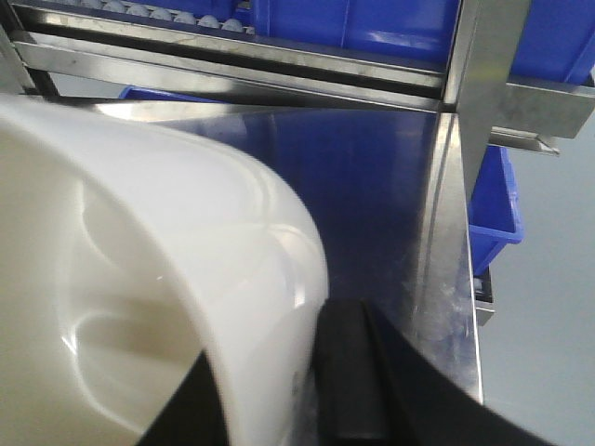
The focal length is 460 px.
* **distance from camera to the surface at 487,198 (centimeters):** 113.1
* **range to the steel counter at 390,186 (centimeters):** 49.8
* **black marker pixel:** Not in frame.
